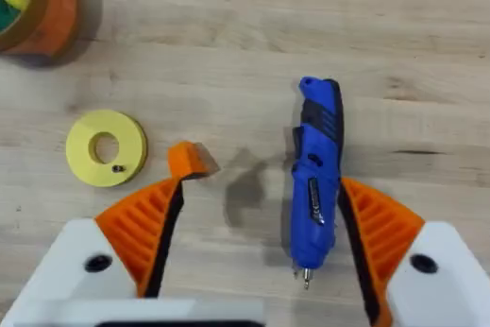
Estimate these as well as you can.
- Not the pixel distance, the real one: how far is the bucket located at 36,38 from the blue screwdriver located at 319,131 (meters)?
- I get 0.304 meters.
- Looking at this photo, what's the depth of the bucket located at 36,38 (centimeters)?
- It's about 34.8 centimeters away.
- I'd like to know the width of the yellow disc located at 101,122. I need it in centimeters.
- roughly 9.2 centimeters
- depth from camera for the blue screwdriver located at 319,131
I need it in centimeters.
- The blue screwdriver located at 319,131 sits about 36.4 centimeters away.
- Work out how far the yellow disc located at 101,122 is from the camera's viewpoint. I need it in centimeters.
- I'd say 39.5 centimeters.
